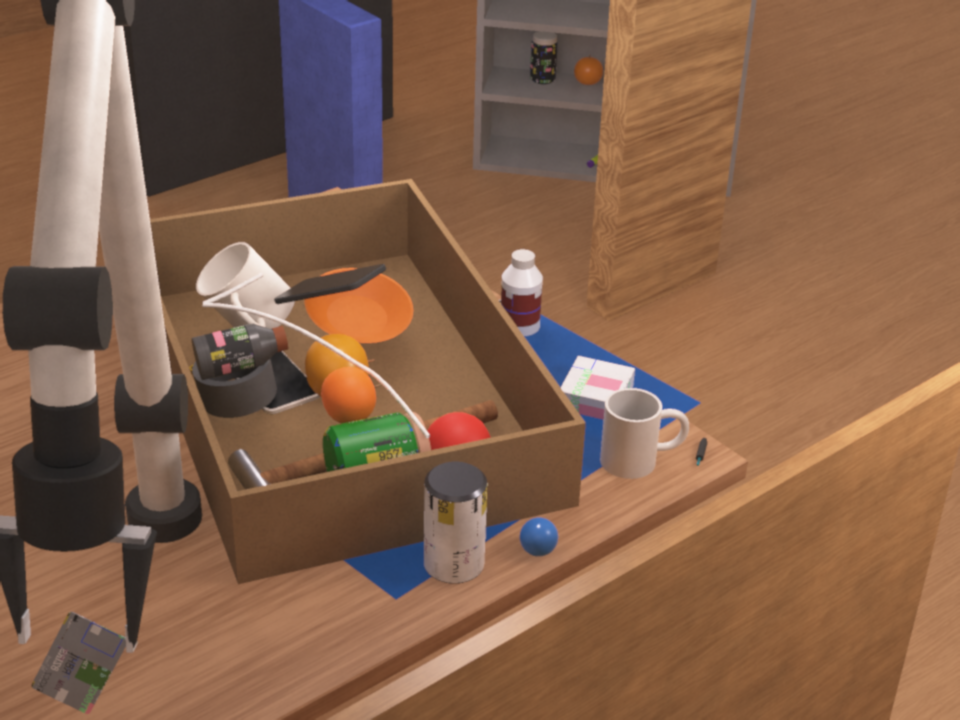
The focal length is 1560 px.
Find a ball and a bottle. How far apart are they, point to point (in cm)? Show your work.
Ball: at (539, 537), depth ~ 170.0 cm
Bottle: at (522, 292), depth ~ 204.7 cm
Offset across the image ~ 28.2 cm
Depth offset = 204.7 - 170.0 = 34.7 cm
Distance = sqrt(offset across the image**2 + depth offset**2) = sqrt(28.2**2 + 34.7**2) = 44.7 cm
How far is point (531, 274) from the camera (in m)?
2.046
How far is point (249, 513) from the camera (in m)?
1.629
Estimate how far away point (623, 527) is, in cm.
177.1
